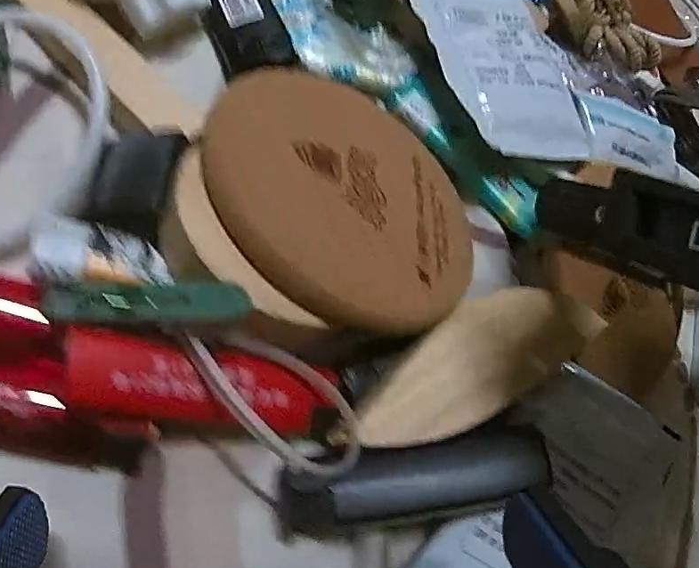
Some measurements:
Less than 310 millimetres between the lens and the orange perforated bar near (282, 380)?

I can't tell, because I don't see any orange perforated bar.

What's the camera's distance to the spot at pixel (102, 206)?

132 millimetres.

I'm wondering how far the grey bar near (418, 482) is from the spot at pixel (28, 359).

110 millimetres.

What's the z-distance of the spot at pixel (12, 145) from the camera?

145 millimetres.

